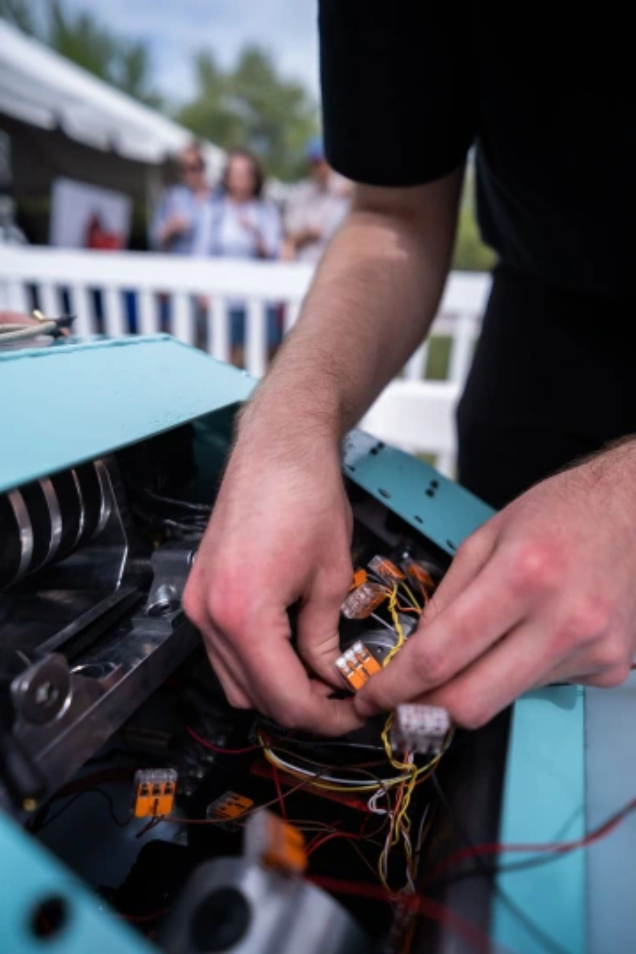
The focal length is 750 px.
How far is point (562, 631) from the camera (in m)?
0.347
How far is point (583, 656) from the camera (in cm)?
36.1
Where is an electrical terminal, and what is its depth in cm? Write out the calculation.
Position in the image: (274, 843)
Edge pixels: (249, 820), (304, 870)
Size in the image = √((304 - 249)² + (870 - 820)²) = 74 px
Real size ≈ 3.0 cm
Depth = focal length · real size / size in the image = 750 · 3.0 / 74 = 30.4 cm
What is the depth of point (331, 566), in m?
0.415
